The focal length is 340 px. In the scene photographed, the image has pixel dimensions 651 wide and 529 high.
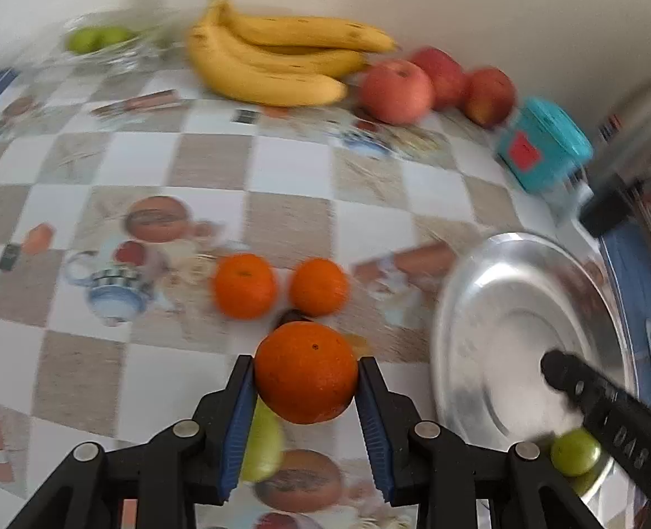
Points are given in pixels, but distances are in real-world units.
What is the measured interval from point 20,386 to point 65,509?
0.185 m

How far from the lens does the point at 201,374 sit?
18.5cm

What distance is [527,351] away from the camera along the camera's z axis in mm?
241

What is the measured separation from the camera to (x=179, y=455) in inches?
2.42

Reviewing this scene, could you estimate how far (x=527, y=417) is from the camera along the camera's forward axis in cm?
21.4

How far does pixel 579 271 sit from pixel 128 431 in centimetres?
38.0

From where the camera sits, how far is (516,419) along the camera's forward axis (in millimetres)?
211

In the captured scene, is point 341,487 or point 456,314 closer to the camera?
point 341,487

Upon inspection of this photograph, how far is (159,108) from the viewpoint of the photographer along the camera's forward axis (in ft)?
0.915

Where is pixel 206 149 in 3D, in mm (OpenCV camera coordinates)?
(-98, -97, 262)

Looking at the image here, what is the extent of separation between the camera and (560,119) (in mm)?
278

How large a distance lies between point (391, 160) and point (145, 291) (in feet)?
0.762

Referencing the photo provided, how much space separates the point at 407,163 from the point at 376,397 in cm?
25.7

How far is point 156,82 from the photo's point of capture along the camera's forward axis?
0.302 metres

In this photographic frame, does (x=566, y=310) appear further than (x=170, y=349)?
Yes

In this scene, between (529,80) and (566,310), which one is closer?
(566,310)

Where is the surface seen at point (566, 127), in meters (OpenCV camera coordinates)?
(0.259, -0.146, 0.275)
